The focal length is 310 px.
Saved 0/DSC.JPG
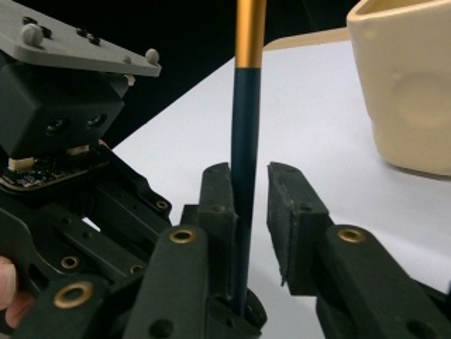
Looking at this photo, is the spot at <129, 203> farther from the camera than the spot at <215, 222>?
yep
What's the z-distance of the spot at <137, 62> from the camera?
10.0 cm
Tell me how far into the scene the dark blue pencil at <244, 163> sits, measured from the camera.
10.5 cm
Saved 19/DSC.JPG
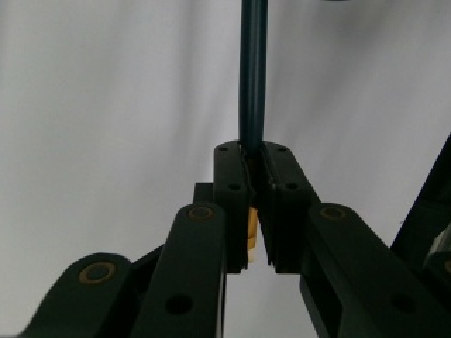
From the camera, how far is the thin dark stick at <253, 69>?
8.3 cm
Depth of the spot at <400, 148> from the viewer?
16.3 cm
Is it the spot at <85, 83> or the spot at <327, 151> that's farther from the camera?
the spot at <327, 151>
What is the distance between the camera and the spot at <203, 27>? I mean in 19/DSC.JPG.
13.2 cm
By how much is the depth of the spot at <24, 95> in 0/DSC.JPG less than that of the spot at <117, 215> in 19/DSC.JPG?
7.4 cm
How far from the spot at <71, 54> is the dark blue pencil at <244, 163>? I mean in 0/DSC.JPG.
6.0 cm
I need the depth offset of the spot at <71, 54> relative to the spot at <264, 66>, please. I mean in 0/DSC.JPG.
-42.0 cm
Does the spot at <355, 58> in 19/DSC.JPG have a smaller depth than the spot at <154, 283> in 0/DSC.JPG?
nope
